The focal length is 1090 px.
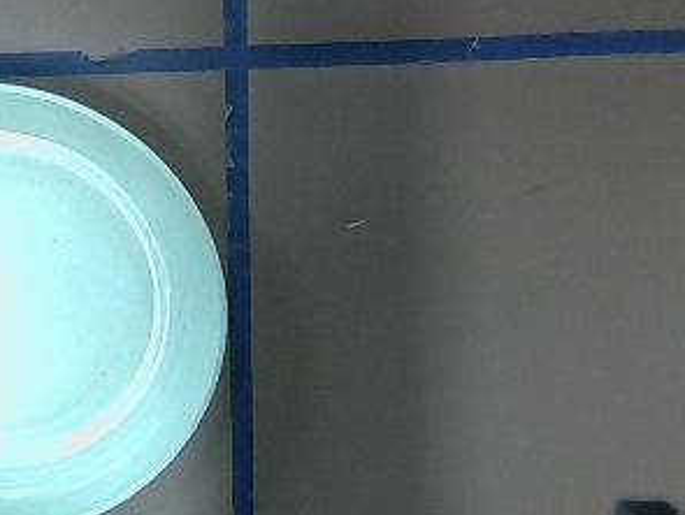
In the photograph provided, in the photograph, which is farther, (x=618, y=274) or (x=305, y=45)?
(x=618, y=274)

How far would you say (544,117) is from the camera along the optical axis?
47.9cm

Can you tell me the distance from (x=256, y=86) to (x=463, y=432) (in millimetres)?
186

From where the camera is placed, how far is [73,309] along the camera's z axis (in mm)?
459

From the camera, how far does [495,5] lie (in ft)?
1.52

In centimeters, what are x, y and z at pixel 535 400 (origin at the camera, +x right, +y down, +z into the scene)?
(8.7, 6.6, 51.2)

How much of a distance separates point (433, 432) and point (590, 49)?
182 mm

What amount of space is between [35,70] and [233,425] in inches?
7.10

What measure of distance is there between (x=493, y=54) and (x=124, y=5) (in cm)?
15.5

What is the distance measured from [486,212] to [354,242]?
0.193 ft

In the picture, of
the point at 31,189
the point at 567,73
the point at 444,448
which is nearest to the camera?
the point at 31,189

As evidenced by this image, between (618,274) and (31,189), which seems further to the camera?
(618,274)

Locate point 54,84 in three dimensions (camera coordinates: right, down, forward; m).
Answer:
(-0.119, -0.072, 0.441)

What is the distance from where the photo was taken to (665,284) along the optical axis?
1.667 feet

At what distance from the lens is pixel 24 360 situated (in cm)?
46.1

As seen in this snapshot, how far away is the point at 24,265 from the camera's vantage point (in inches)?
17.75

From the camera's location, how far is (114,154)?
1.432 ft

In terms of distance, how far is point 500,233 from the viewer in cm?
48.9

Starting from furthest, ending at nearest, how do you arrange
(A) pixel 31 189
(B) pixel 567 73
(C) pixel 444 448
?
1. (C) pixel 444 448
2. (B) pixel 567 73
3. (A) pixel 31 189

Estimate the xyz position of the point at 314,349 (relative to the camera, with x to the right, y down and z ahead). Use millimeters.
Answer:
(-13, 41, 489)

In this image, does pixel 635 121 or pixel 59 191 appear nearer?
pixel 59 191

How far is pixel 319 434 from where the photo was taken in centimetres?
50.0

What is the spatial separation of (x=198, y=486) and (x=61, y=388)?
0.08 meters
